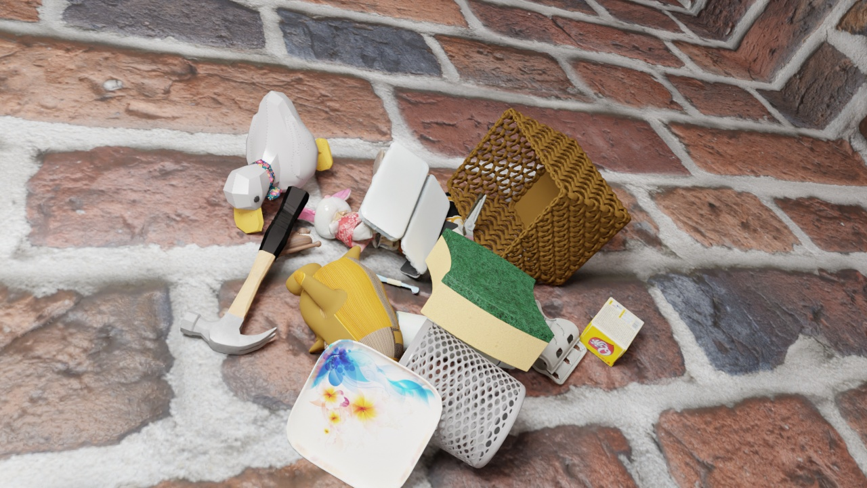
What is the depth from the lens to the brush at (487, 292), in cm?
104.2
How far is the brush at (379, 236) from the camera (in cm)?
126.4
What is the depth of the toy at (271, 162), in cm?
116.6
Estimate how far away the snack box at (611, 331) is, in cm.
121.7
